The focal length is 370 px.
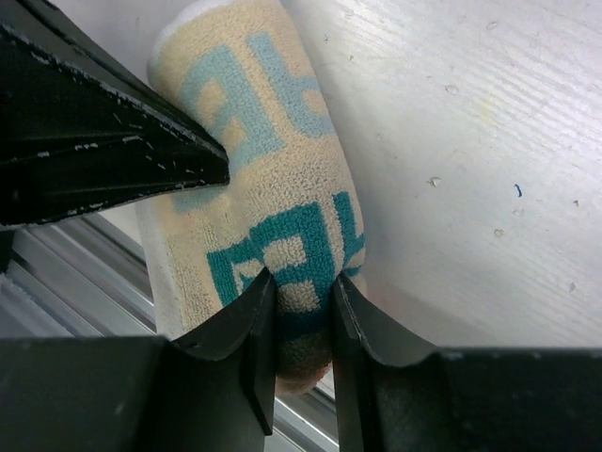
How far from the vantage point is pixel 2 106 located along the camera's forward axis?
0.110 meters

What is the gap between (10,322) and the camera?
10.94 inches

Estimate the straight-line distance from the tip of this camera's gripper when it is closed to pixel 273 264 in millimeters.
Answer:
27

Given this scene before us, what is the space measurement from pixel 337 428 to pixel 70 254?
200 millimetres

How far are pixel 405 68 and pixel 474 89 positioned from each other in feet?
0.091

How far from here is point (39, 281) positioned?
258mm

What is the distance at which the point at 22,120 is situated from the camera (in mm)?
114

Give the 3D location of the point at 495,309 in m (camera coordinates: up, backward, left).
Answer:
(-0.032, -0.152, -0.077)

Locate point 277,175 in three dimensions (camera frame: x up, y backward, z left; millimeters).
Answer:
(19, -124, 10)

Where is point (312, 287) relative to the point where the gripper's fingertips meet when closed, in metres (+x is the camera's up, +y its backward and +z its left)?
(-0.001, 0.027, -0.003)

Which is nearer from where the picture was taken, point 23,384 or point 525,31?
point 23,384

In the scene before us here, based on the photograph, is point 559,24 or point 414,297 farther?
point 414,297

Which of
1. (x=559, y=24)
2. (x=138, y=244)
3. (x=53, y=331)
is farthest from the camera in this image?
(x=53, y=331)

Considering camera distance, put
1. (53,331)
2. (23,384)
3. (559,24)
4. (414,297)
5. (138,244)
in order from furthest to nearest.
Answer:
1. (53,331)
2. (138,244)
3. (414,297)
4. (559,24)
5. (23,384)

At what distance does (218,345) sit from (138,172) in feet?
0.292

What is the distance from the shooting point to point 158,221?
0.183m

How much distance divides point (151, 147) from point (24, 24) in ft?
0.153

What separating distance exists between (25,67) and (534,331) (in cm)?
19.9

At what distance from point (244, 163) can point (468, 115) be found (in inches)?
3.47

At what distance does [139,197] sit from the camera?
0.140 metres

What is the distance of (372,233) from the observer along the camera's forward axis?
166mm

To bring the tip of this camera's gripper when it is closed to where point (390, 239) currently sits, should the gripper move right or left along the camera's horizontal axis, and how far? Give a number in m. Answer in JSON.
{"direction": "right", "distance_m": 0.038}

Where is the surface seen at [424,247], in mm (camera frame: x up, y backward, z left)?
(-7, -158, -50)

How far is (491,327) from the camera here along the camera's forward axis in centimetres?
15.4

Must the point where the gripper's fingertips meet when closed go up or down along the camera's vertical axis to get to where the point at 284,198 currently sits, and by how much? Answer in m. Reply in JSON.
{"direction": "up", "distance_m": 0.029}

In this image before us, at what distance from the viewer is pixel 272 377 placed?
11.3 centimetres

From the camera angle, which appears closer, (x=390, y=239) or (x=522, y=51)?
(x=522, y=51)
